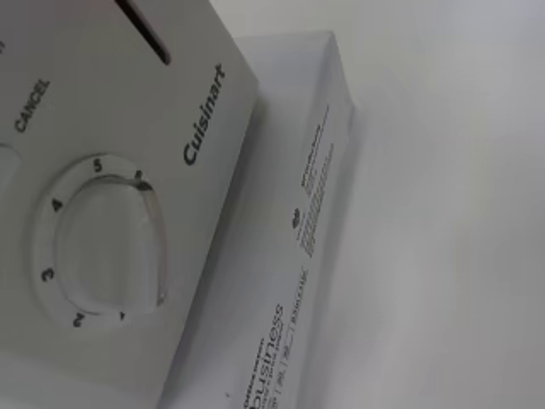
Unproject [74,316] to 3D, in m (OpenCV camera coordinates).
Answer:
(-0.055, 0.031, 0.143)

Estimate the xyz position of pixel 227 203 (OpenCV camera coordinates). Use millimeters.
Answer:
(-20, 0, 214)

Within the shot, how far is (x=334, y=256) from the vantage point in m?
0.249

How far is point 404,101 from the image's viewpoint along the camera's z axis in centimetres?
27.8

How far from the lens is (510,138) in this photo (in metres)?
0.248

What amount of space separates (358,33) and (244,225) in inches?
6.41

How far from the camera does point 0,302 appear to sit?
123 millimetres

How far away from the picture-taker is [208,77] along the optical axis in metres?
0.198

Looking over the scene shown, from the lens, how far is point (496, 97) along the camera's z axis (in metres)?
0.261

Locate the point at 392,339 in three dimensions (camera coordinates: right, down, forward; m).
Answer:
(0.051, 0.058, 0.224)

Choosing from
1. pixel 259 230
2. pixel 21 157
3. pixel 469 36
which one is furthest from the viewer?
pixel 469 36

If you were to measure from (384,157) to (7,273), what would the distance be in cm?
18.9

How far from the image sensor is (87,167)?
145 mm

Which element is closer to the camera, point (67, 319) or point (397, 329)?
point (67, 319)

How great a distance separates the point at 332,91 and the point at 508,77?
0.092 m

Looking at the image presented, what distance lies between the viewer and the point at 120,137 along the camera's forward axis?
0.157m

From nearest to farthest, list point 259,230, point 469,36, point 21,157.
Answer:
point 21,157 → point 259,230 → point 469,36

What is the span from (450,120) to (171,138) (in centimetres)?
15.2

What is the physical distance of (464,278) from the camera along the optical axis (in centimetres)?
22.6

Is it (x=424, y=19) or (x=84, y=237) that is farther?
(x=424, y=19)

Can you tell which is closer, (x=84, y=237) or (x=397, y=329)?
(x=84, y=237)

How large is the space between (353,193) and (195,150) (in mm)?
100

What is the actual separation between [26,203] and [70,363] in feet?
0.151
